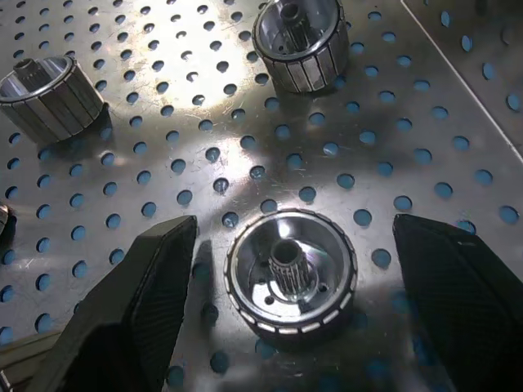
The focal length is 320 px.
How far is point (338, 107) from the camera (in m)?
0.127
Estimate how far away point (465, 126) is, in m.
0.114
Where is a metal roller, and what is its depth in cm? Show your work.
Pixel: (50, 98)
Endpoints: (13, 121), (83, 73)
Span in the image = sqrt((83 - 13)^2 + (121 - 73)^2) = 85 px
True span ≈ 3.6 cm
Depth = focal length * true span / span in the image = 320 * 3.6 / 85 = 13.6 cm
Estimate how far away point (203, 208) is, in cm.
11.7
